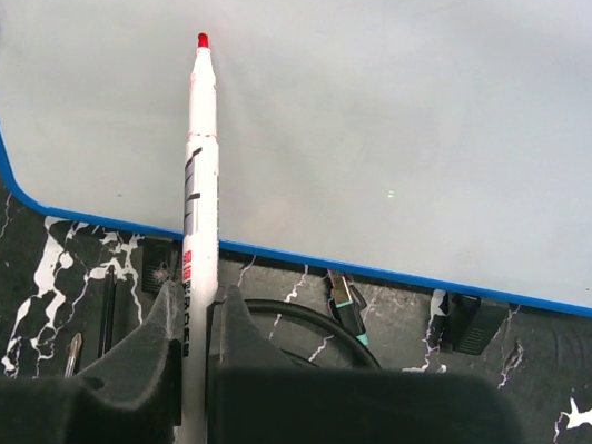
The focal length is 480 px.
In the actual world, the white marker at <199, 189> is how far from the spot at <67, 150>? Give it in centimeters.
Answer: 8.6
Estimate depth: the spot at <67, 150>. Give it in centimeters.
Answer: 18.6
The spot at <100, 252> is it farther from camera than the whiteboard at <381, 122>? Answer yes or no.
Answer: Yes
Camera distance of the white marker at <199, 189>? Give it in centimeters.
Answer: 13.3
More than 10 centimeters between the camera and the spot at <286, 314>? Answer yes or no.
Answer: Yes
